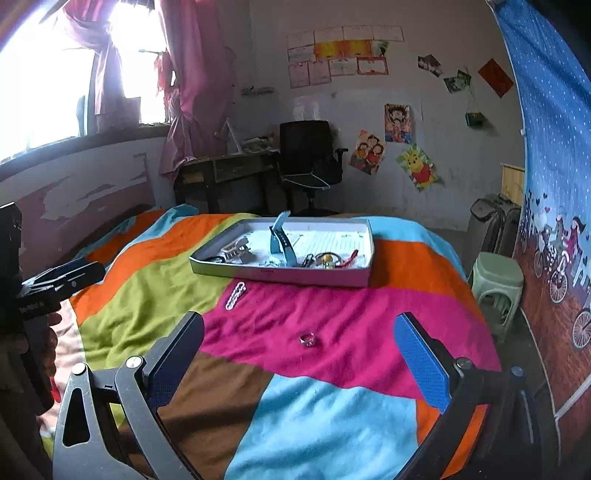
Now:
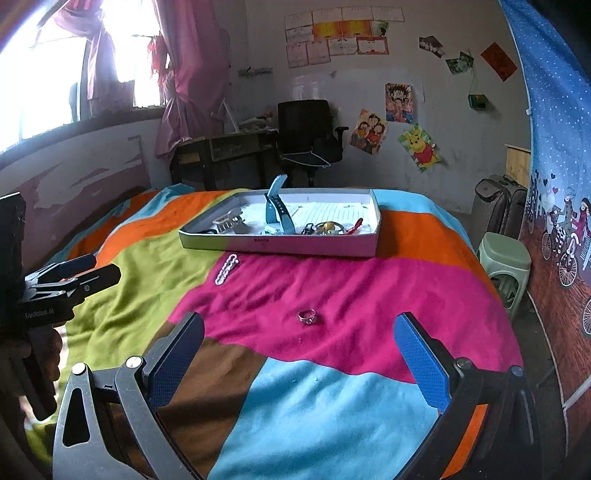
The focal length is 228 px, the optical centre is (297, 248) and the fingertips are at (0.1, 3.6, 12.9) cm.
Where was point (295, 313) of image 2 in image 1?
[296, 337]
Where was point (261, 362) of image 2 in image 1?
[268, 377]
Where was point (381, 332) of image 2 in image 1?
[370, 354]
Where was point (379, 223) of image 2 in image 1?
[373, 255]
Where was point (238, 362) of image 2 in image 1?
[250, 378]
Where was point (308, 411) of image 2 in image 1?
[308, 417]
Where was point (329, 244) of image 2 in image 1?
[327, 276]
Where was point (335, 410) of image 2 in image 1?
[330, 416]
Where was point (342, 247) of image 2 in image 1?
[338, 278]
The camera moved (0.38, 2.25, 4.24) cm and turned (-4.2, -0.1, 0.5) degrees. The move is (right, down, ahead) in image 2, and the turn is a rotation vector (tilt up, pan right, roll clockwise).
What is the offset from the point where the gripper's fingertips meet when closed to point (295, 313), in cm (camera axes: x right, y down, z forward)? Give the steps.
Same point in image 1: (296, 337)
Lens distortion: small
Corrected for the turn = (296, 337) rotated by (4.2, 0.1, -0.5) degrees = (297, 318)
Shift in y = 318 - 313 = 5 px, too small to triangulate
Depth by eye: about 25.5 cm
Right of the camera: about -0.2 cm
Down from the camera: about 7.5 cm
Offset = (right, down, depth) - fingertips = (-0.2, 7.5, 25.5) - (0.1, 3.6, 12.9) = (-0.3, 3.9, 12.6) cm
Between the fingers? no
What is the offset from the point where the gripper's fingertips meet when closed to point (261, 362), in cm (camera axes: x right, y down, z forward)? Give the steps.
Same point in image 1: (268, 377)
Lens distortion: too large to triangulate
Depth by eye: about 19.1 cm
Right of the camera: about -3.3 cm
Down from the camera: about 10.5 cm
Offset = (right, down, depth) - fingertips = (-3.3, 10.5, 19.1) - (0.1, 3.6, 12.9) = (-3.4, 6.9, 6.2) cm
Between the fingers? no
